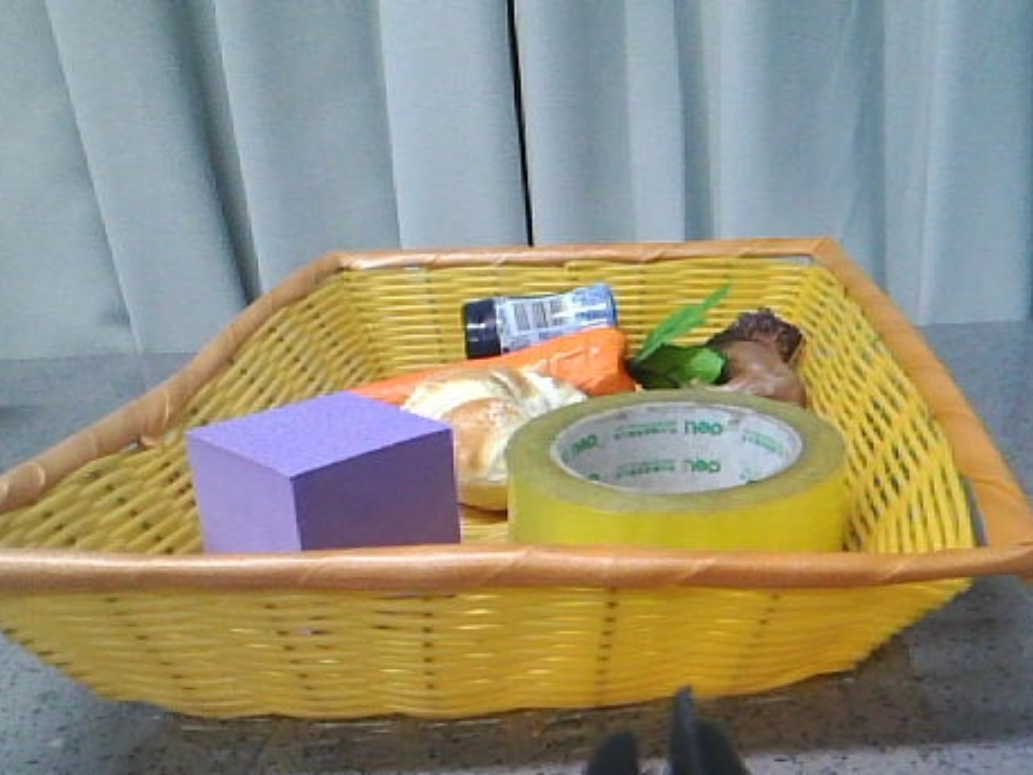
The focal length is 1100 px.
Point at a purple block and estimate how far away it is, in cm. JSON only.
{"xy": [342, 470], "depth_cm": 33.1}
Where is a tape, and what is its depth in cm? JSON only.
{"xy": [697, 470], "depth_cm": 40.3}
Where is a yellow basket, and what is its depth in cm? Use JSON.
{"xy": [178, 645], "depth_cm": 29.4}
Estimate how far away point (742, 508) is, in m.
0.31
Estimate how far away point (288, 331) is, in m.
0.54
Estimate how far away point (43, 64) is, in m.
0.71
